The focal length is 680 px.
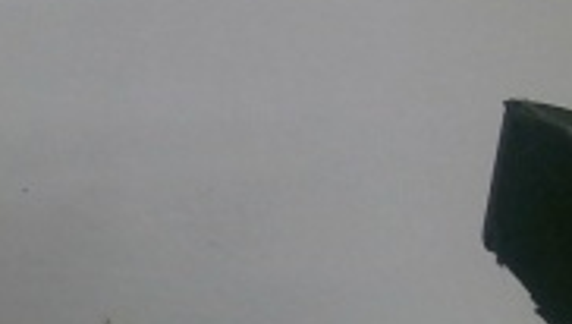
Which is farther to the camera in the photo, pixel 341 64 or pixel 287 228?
pixel 341 64

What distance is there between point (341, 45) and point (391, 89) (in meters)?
0.025

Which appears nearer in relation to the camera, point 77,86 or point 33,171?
point 33,171

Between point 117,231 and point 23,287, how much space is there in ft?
0.096

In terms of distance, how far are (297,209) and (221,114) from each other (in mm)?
39

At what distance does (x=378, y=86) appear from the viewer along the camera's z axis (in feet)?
0.810

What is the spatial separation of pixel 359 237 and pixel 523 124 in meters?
0.109

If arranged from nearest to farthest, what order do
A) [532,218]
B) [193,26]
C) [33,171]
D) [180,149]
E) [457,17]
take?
[532,218]
[33,171]
[180,149]
[193,26]
[457,17]

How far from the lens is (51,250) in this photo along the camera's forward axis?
168mm

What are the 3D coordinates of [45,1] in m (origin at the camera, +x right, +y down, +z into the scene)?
(-0.082, -0.055, 0.222)

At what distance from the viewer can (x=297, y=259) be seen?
0.628ft

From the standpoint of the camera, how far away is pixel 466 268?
20.9 centimetres

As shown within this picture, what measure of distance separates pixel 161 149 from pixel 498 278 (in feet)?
0.338

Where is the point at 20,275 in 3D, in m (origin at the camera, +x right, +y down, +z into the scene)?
(-0.065, 0.028, 0.161)

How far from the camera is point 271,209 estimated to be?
199mm

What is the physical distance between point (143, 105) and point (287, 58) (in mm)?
59

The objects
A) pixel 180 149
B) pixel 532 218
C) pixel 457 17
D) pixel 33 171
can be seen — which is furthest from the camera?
pixel 457 17

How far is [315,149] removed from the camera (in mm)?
219

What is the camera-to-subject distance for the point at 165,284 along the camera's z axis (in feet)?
0.569

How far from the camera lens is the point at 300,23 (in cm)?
25.6

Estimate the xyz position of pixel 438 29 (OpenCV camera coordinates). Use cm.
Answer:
(5.8, -5.2, 27.9)

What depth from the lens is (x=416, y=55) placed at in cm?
26.5
